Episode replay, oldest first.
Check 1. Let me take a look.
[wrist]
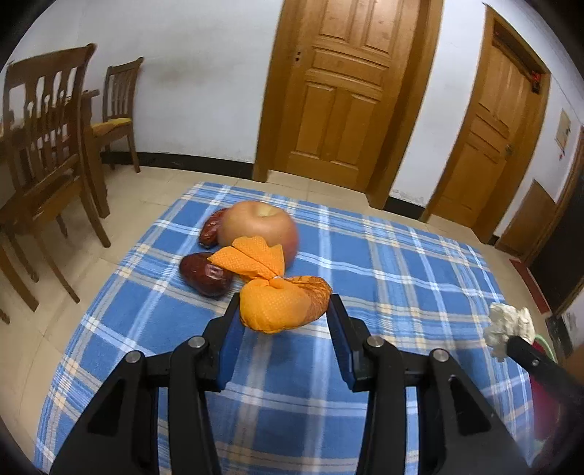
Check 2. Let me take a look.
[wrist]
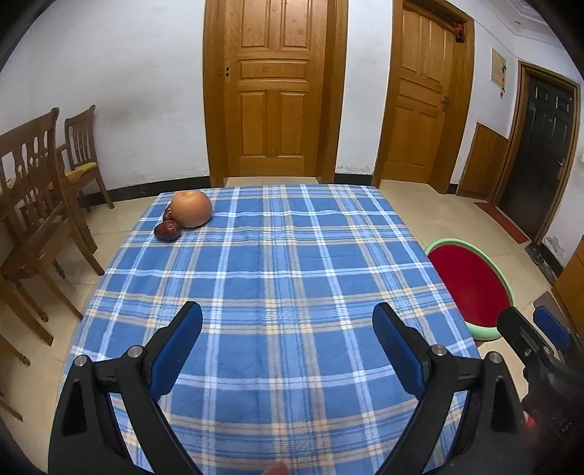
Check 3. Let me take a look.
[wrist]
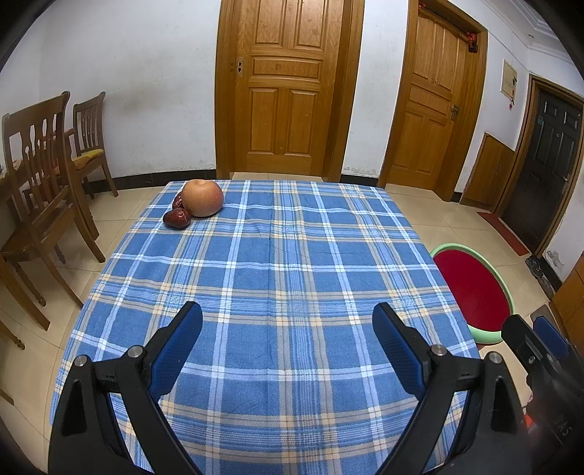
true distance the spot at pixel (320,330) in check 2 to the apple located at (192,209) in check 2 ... 27 cm.
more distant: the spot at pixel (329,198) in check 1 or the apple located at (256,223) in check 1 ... The spot at pixel (329,198) in check 1.
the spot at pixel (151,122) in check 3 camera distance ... 127 cm.
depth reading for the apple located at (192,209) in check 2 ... 35 cm.
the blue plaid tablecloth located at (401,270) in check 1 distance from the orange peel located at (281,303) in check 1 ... 21 cm.
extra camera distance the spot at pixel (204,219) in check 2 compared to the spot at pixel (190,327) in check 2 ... 28 cm.
